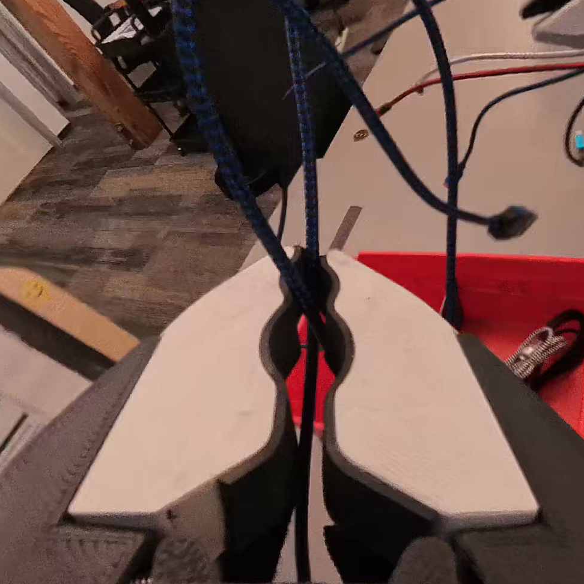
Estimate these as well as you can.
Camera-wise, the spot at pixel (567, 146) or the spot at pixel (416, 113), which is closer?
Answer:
The spot at pixel (567, 146).
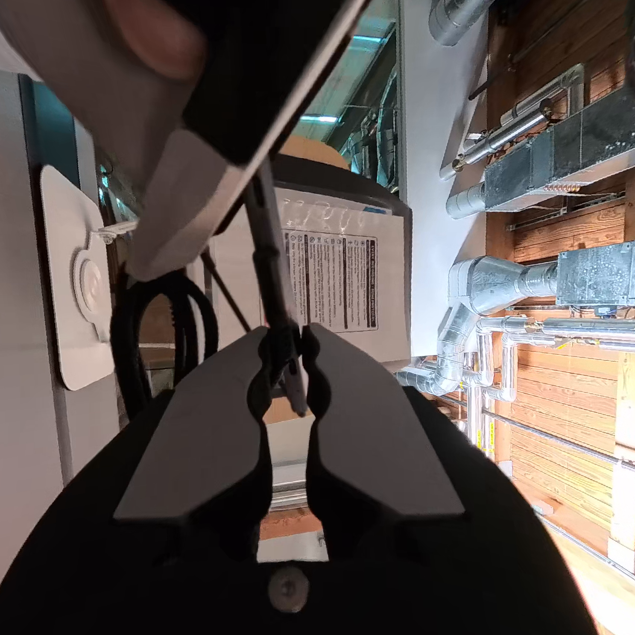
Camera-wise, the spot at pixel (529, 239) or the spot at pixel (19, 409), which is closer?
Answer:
The spot at pixel (19, 409).
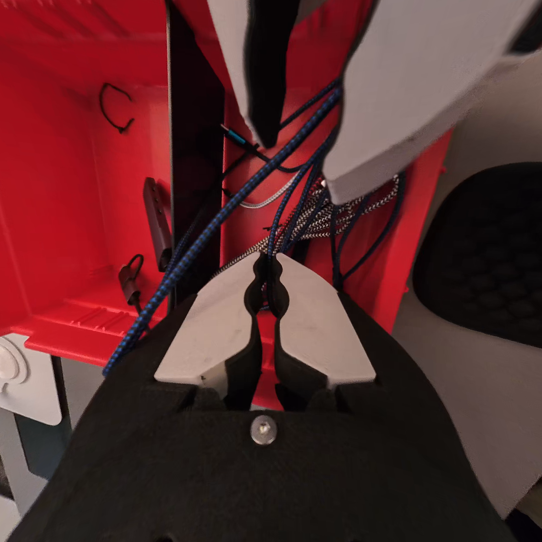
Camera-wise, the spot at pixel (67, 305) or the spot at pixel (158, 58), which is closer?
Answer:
The spot at pixel (158, 58).
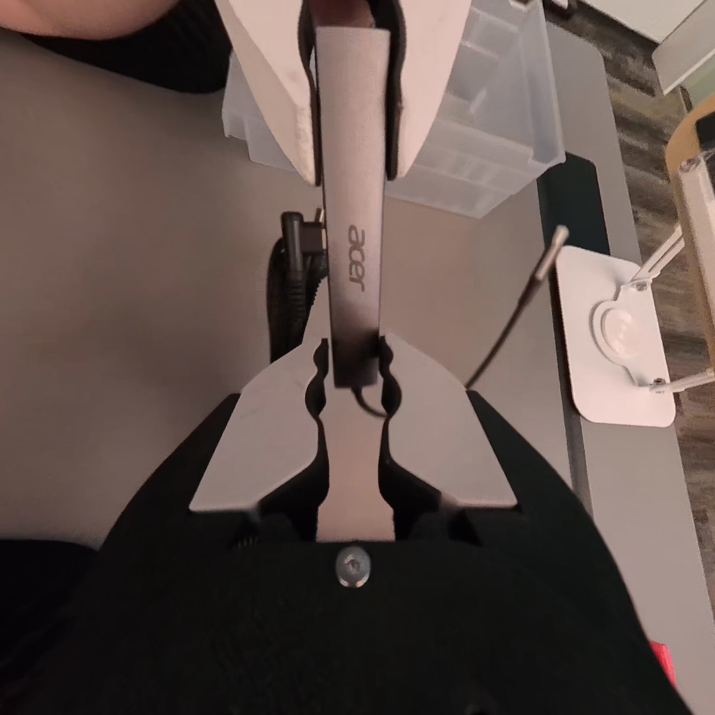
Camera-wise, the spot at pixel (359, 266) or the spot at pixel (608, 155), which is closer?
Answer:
The spot at pixel (359, 266).
